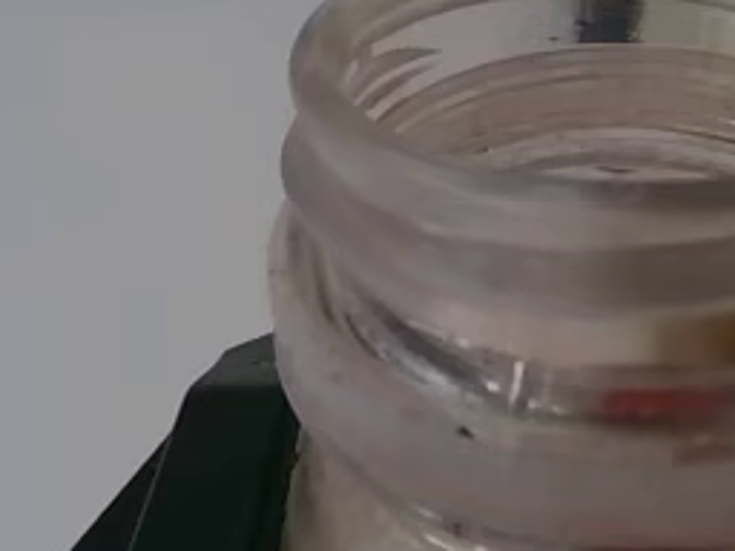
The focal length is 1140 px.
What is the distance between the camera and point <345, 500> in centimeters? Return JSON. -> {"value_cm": 6.9}
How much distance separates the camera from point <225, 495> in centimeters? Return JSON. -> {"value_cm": 6.8}
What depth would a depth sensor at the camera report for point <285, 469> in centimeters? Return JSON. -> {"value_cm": 7.0}
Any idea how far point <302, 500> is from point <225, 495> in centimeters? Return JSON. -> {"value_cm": 0.5}
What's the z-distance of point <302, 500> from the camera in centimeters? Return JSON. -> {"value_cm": 6.9}
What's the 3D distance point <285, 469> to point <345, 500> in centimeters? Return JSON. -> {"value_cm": 0.4}
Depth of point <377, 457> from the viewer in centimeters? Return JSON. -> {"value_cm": 6.9}
